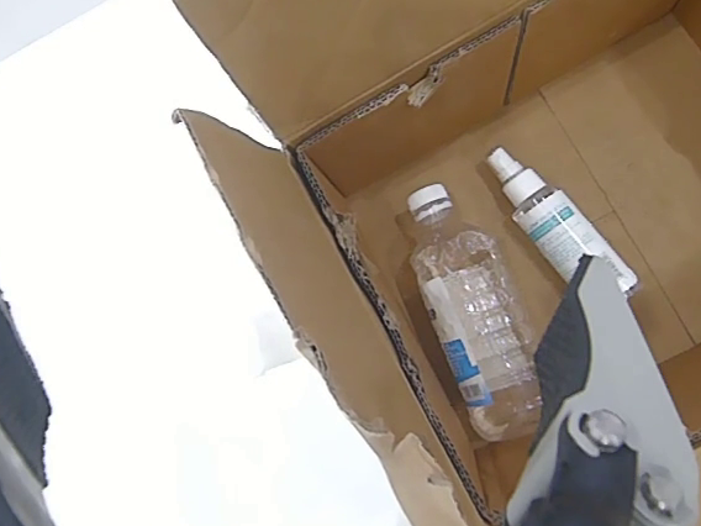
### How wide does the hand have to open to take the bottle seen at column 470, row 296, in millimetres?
62 millimetres.

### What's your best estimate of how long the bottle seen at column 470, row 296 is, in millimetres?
185 millimetres.

